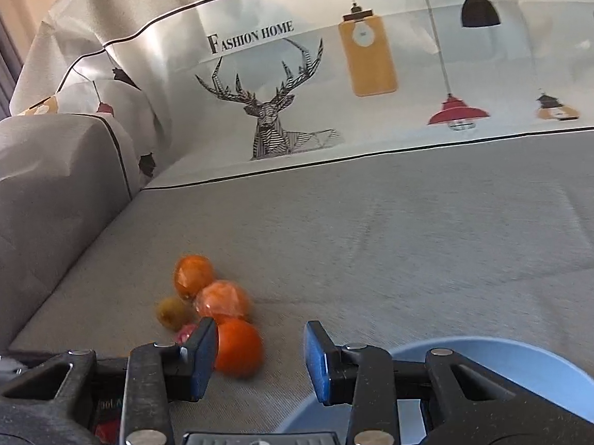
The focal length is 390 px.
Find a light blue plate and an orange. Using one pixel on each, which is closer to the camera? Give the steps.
Light blue plate: at (532, 367), depth ≈ 15.7 cm
Orange: at (240, 356), depth ≈ 23.7 cm
Depths: 15.7 < 23.7
Closer: light blue plate
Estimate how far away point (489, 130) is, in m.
0.374
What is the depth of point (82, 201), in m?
0.406
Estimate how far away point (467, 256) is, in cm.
26.1
